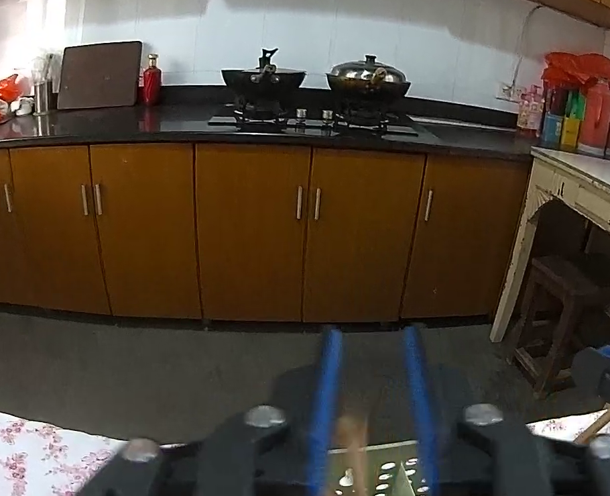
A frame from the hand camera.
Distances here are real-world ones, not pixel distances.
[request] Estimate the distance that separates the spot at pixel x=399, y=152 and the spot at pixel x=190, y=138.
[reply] 0.67 m.
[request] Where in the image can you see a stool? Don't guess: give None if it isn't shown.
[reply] x=568, y=309
